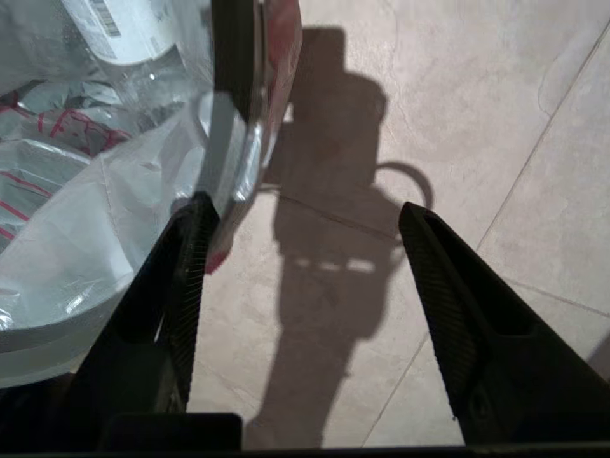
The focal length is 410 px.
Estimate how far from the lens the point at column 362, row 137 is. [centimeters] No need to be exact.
About 39 centimeters

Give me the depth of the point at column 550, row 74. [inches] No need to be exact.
About 14 inches

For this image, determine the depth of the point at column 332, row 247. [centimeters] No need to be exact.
About 44 centimeters

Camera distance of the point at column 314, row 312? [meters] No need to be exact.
About 0.46 meters

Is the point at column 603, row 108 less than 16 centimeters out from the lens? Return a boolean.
False

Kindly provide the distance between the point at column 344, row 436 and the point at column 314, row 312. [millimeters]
About 188 millimeters

